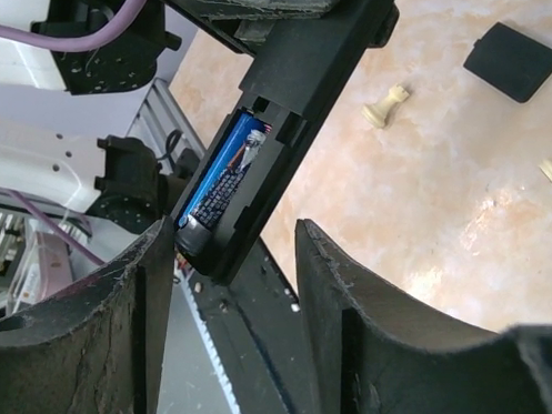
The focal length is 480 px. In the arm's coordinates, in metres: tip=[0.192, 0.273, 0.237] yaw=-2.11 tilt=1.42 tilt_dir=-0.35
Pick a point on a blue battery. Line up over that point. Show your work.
Blue battery: pixel (227, 183)
Where the gripper would land: (235, 228)
Offset right in the image ~ 0.004 m
Offset up in the image ~ 0.012 m
Image right, in the arm's axes = (cos(yaw), sin(yaw)) = (cos(-2.11), sin(-2.11)) = (-0.513, -0.858)
Image up, in the arm's axes = (-sin(yaw), cos(yaw)) = (0.858, -0.513)
Move = offset right * image right + offset up * image up = 0.004 * (-0.513, -0.858) + 0.012 * (0.858, -0.513) = (0.008, -0.010) m
Goal = tip + move = (0.192, 0.273) + (0.008, -0.010) = (0.200, 0.263) m
Distance to move = sqrt(0.008**2 + (-0.010)**2) = 0.013 m
Lined up to begin with (within 0.02 m)? 0.013 < 0.02, so yes
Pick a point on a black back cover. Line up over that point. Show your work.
Black back cover: pixel (512, 61)
Where the gripper would land: (235, 228)
Offset right in the image ~ 0.027 m
Offset up in the image ~ 0.159 m
Image right, in the arm's axes = (cos(yaw), sin(yaw)) = (cos(-2.11), sin(-2.11)) = (-0.513, -0.858)
Image up, in the arm's axes = (-sin(yaw), cos(yaw)) = (0.858, -0.513)
Move = offset right * image right + offset up * image up = 0.027 * (-0.513, -0.858) + 0.159 * (0.858, -0.513) = (0.123, -0.105) m
Goal = tip + move = (0.192, 0.273) + (0.123, -0.105) = (0.315, 0.168) m
Distance to move = sqrt(0.123**2 + (-0.105)**2) = 0.162 m
Lined up to begin with (within 0.02 m)? 0.162 >= 0.02, so no
